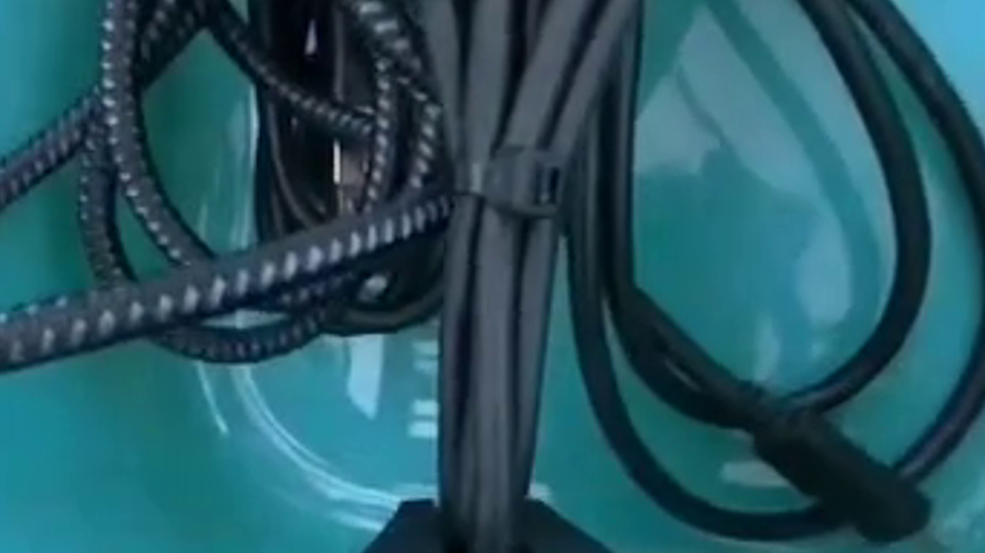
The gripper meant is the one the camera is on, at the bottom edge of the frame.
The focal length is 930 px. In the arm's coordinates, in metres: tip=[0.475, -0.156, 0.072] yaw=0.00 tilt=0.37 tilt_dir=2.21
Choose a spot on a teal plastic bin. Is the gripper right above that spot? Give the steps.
Teal plastic bin: at (171, 508)
Spot straight below the gripper: (524, 455)
Error right in the image ≈ -0.057 m
Error up in the image ≈ -0.008 m
Image right, in the arm's axes = (cos(yaw), sin(yaw)) = (cos(0.00), sin(0.00)) = (1.000, 0.000)
Image up, in the arm's axes = (-sin(yaw), cos(yaw)) = (0.000, 1.000)
Move = error right × image right + error up × image up = -0.057 × (1.000, 0.000) + (-0.008) × (0.000, 1.000) = (-0.057, -0.008) m
Target = tip + move = (0.475, -0.156) + (-0.057, -0.008) = (0.418, -0.164) m
Distance to move = √((-0.057)² + (-0.008)²) = 0.058 m
Lined up (within 0.02 m)? 0.058 ≥ 0.02, so no
